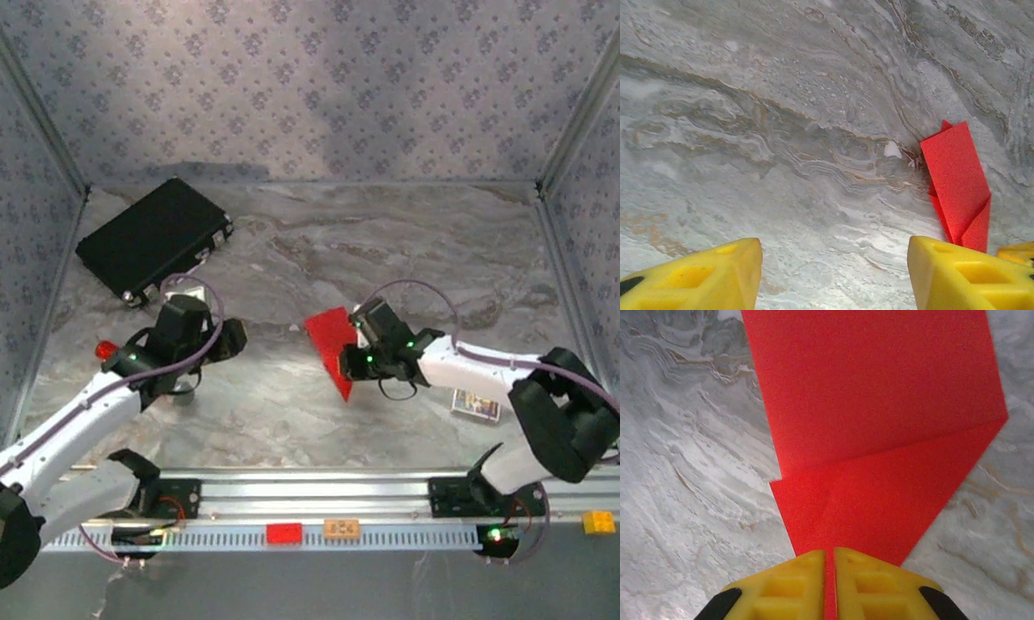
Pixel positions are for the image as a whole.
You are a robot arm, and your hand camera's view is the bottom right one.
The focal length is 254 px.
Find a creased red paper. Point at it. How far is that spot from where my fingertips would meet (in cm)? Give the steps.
Where the fingertips would meet: pixel (830, 560), depth ≈ 9.3 cm
Creased red paper: pixel (878, 407), depth ≈ 11.1 cm
Ahead = object depth - fingertip depth = 11.1 - 9.3 = 1.8 cm
Right of the fingertips ≈ 2.1 cm
Down from the fingertips ≈ -6.1 cm
Distance = sqrt(ahead^2 + right^2 + down^2) = sqrt(1.8^2 + 2.1^2 + (-6.1)^2) = 6.7 cm
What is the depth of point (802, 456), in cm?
12.7
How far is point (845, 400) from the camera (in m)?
0.117
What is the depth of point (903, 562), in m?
0.112
